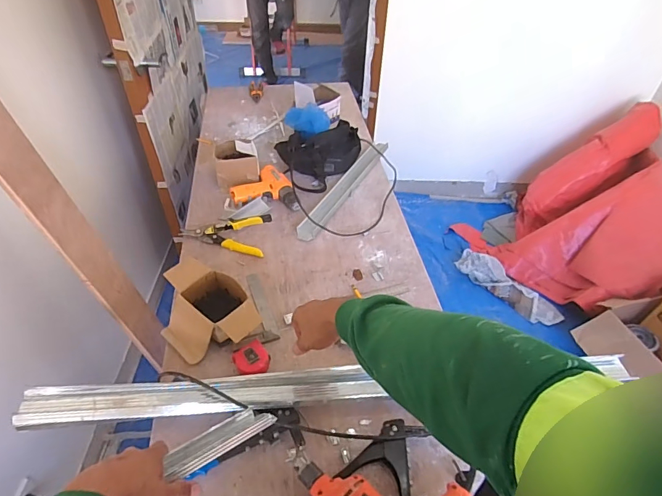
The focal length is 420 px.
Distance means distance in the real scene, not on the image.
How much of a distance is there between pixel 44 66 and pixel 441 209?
5.754 feet

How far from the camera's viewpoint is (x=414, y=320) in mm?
393

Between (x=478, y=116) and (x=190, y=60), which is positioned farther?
(x=478, y=116)

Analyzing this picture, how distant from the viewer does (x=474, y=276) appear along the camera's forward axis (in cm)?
184.1

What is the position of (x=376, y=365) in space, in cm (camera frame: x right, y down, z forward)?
(4.7, 12.2, 43.2)

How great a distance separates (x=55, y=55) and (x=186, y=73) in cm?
54.7

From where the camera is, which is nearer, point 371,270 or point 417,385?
point 417,385

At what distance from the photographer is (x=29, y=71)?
3.278ft

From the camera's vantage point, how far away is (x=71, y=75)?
1122mm

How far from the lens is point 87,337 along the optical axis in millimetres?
1242

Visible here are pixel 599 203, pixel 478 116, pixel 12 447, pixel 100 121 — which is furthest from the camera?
pixel 478 116

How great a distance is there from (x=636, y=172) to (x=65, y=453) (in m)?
2.333

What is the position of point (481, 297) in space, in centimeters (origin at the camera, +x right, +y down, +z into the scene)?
(64.5, 21.6, 180.6)

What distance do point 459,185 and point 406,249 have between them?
4.494ft

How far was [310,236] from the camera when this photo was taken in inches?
41.91

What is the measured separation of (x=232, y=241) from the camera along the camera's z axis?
40.28 inches

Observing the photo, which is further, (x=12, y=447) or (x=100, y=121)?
(x=100, y=121)

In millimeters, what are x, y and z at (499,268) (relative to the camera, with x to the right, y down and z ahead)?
(727, 89, 1822)

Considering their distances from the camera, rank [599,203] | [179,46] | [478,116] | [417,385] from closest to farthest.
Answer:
[417,385], [179,46], [599,203], [478,116]

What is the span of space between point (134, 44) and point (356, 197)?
72.6 centimetres

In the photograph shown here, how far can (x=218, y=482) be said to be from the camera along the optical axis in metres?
0.658

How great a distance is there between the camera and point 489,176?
2.276 metres

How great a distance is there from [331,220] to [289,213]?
11.6 centimetres
